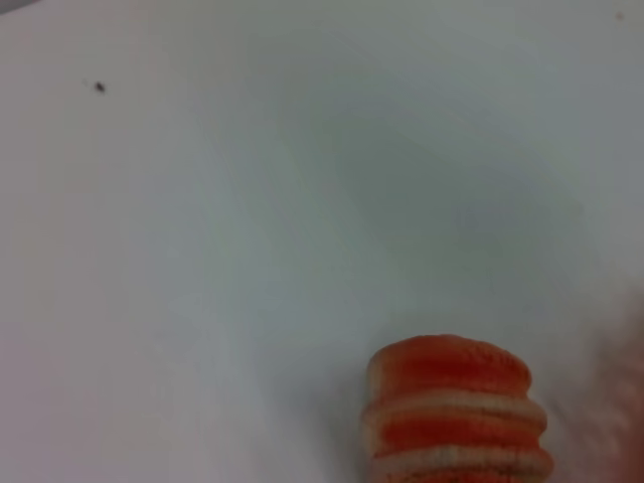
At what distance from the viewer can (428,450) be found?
0.190 m

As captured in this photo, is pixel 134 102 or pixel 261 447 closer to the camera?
pixel 261 447

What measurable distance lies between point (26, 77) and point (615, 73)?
287mm

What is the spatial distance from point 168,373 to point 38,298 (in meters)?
0.055

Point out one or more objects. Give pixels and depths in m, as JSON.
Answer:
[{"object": "bread", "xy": [453, 413], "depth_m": 0.195}]

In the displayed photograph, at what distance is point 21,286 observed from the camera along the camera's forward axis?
0.228 metres

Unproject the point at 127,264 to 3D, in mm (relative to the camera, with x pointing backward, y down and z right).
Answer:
(-238, 8, -73)

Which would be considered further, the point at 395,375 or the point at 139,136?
the point at 139,136

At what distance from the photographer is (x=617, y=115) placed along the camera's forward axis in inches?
12.32

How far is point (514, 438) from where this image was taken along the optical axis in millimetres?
197

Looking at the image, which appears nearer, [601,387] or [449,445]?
[449,445]

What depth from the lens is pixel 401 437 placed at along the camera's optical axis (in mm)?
196

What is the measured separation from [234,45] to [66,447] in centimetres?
18.7

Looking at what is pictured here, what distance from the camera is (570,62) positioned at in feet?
1.057

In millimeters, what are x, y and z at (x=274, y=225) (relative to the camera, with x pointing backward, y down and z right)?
(-255, -8, -17)

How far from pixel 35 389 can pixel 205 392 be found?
5.8 centimetres

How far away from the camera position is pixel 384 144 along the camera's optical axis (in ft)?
0.924

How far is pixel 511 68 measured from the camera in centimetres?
31.3
